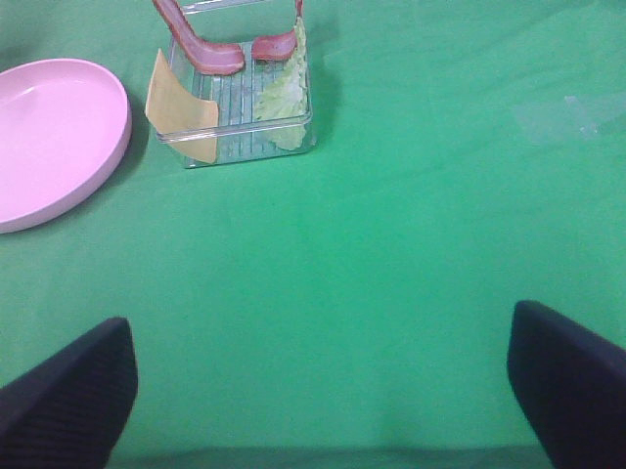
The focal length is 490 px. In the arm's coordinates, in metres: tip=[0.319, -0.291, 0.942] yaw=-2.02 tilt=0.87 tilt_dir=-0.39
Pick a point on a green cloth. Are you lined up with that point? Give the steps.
Green cloth: at (318, 298)
Spot straight below the gripper: (326, 431)
Gap right in the image ≈ -0.005 m
Gap up in the image ≈ 0.090 m
Image right, in the arm's axes = (cos(yaw), sin(yaw)) = (cos(-2.02), sin(-2.02)) = (-0.434, -0.901)
Image up, in the arm's axes = (-sin(yaw), cos(yaw)) = (0.901, -0.434)
Move = gap right × image right + gap up × image up = -0.005 × (-0.434, -0.901) + 0.090 × (0.901, -0.434) = (0.083, -0.035) m
Target = tip + move = (0.319, -0.291) + (0.083, -0.035) = (0.402, -0.326) m
Distance to move = √(0.083² + (-0.035)²) = 0.090 m
Lined up (within 0.02 m)? 0.090 ≥ 0.02, so no
